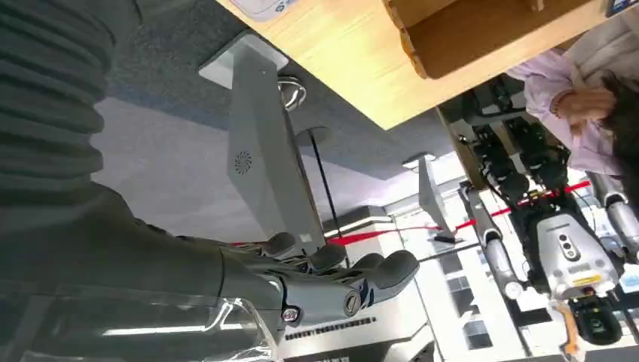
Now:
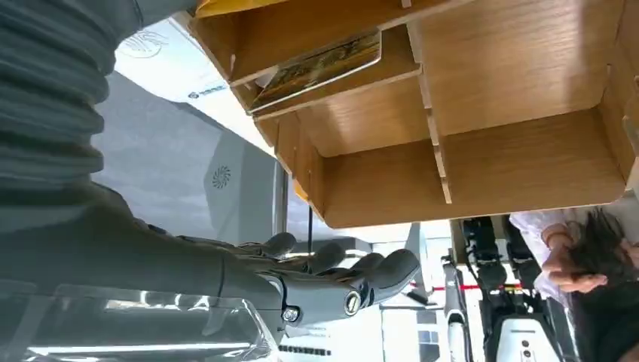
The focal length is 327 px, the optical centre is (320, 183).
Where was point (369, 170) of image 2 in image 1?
[453, 21]
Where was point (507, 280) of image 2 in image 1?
[530, 187]
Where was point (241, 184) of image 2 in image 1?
[265, 162]
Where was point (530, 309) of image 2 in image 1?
[558, 208]
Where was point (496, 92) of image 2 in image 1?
out of view
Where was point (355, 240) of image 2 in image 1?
[368, 208]
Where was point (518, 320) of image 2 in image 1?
[550, 218]
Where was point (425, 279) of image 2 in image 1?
[447, 220]
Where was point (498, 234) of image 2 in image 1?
[509, 148]
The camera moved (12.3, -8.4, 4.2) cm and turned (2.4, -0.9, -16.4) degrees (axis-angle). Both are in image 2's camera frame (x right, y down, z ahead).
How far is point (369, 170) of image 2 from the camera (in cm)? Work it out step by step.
Match in image 1: (453, 21)
Lens distortion: small
Without the rotation = (453, 21) rotated by (-2.4, 0.9, 16.4) degrees = (495, 80)
Disparity in x = 495 - 369 = 126 px
Pixels from centre = 495 - 320 = 175 px
Depth = (focal length * move right - pixels from centre * move ahead) / disparity = (327 * 12.3 - 175 * 4.2) / 126 = (4022.1 - 735) / 126 = 3287.1 / 126 = 26.1 cm
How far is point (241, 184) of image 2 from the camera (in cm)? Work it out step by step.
Match in image 1: (265, 162)
Lens distortion: small
Without the rotation = (265, 162) rotated by (-2.4, 0.9, 16.4) degrees = (277, 162)
Disparity in x = 277 - 241 = 36 px
Pixels from centre = 277 - 320 = -43 px
Depth = (focal length * move right - pixels from centre * move ahead) / disparity = (327 * 12.3 - (-43) * 4.2) / 36 = (4022.1 - (-180.6)) / 36 = 4202.7 / 36 = 116.7 cm
